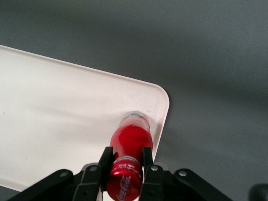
Question: Give the depth of the point at (119, 38) relative to the camera. I need it in inches.
Answer: 11.1

Question: Does the point at (198, 84) sit beyond the 20 inches mark from the camera? Yes or no?
Answer: No

Question: Which is at less depth: the cream tray seen at (63, 109) or the coke bottle seen at (130, 144)?
Answer: coke bottle

Question: How far does the cream tray seen at (63, 109) sit from the coke bottle seen at (130, 144), in inches?
Answer: 7.7

Question: What distance separates the point at (184, 105) from the point at (109, 36), in inches?
Answer: 7.1

Question: From this vantage point, how far off is the point at (184, 105), in inches?
Answer: 11.2

Question: need distance the point at (169, 92) to the point at (41, 74)
I need it in inches.
Answer: 9.2

Question: If you measured straight from the point at (119, 38) to the point at (198, 84) with a ruler, what would you get, in inches?
Answer: 6.3

